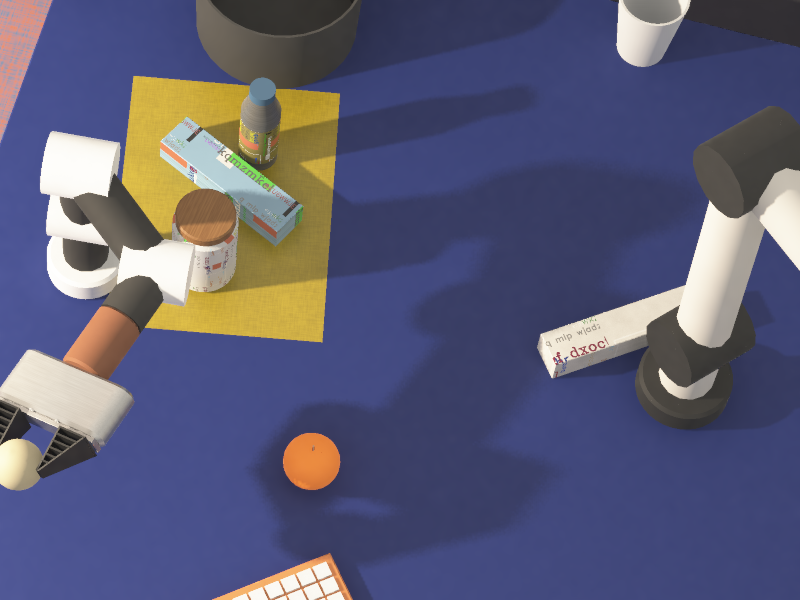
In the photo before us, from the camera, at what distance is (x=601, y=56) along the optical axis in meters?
3.591

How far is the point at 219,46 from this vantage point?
11.477 ft

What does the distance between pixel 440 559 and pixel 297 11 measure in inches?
28.70

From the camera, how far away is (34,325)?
11.010ft

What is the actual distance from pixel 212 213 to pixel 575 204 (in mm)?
454

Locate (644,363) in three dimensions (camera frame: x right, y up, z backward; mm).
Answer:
(276, -72, -3356)

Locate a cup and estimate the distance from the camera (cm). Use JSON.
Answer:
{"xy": [647, 28], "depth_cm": 349.6}

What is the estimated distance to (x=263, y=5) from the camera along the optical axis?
3581mm

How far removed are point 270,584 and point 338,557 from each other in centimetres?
8.7

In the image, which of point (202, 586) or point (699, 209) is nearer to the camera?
point (202, 586)

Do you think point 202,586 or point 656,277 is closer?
point 202,586

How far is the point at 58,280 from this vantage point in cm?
335.7

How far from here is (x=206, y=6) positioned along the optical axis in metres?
3.460

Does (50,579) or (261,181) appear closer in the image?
(50,579)

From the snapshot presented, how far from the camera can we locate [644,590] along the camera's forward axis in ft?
10.703

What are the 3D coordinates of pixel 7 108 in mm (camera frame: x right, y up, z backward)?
(-571, 278, -4318)

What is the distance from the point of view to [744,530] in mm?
3307

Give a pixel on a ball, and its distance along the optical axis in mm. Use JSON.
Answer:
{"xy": [19, 464], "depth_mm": 3055}

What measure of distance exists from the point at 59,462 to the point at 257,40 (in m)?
0.627
